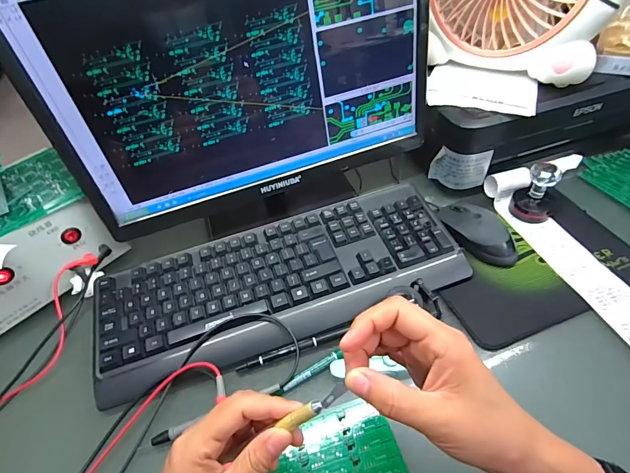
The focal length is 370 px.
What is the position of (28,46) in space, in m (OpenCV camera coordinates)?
(-0.261, -0.173, 0.338)

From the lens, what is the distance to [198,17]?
2.745 ft

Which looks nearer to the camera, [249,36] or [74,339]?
[249,36]

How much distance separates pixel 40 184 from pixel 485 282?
0.572 meters

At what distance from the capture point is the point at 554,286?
1.463 feet

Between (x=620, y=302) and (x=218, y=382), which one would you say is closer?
(x=218, y=382)

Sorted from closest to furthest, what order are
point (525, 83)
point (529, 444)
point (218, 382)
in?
point (529, 444)
point (218, 382)
point (525, 83)

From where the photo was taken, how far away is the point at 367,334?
0.231 m

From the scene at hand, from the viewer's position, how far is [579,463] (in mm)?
223

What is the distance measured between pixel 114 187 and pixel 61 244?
108 mm

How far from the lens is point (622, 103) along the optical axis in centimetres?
53.6

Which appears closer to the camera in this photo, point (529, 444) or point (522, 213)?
point (529, 444)

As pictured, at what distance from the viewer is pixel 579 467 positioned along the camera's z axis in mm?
222

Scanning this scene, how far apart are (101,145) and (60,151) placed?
41 millimetres

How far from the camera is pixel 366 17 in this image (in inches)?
16.58

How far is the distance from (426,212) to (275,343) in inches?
10.45

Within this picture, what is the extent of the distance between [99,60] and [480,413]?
438 mm

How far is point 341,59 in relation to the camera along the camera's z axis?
0.437 m

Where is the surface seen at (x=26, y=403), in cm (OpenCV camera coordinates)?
(-33.0, 19.1, 42.4)

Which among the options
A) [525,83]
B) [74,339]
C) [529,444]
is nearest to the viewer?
[529,444]

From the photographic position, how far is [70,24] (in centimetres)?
77.2

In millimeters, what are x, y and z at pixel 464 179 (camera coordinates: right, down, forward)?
(218, -83, 541)

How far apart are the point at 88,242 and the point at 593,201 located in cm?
72.6
